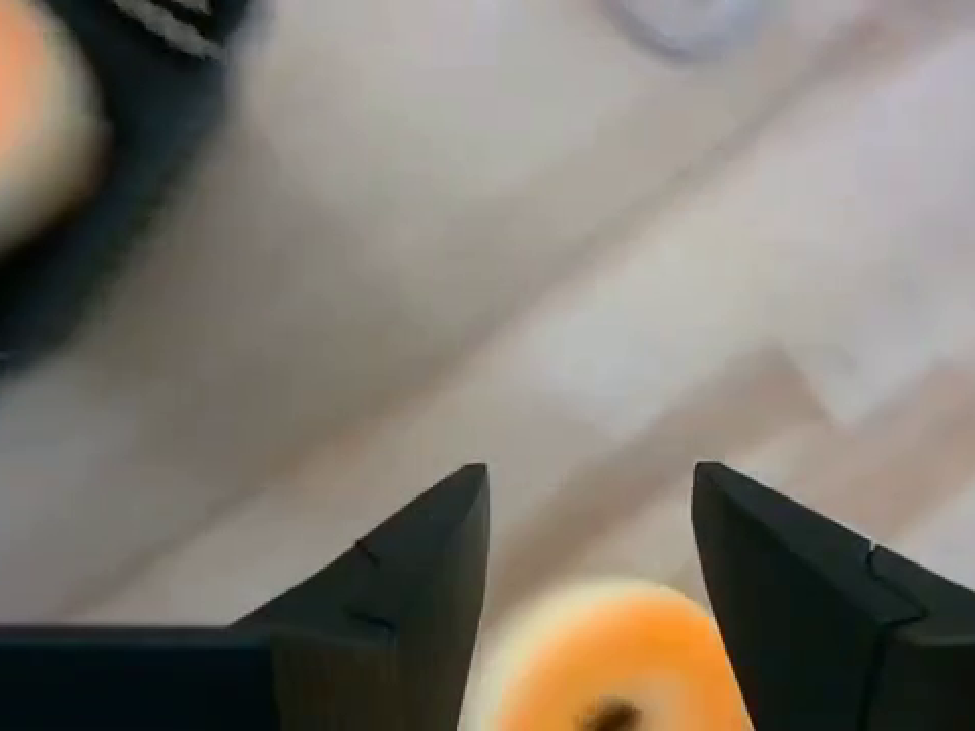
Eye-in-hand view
Only counting the approach direction, the loose orange donut at (596, 654) is forward of the fingertip plane by 41mm.
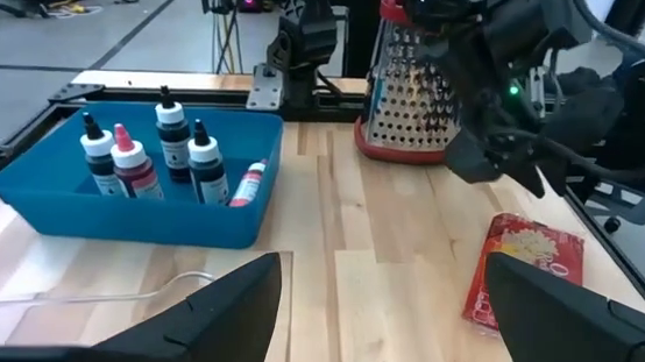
Only counting the approach direction, the metal grater at (410, 94) is forward of the fingertip plane by 408mm.
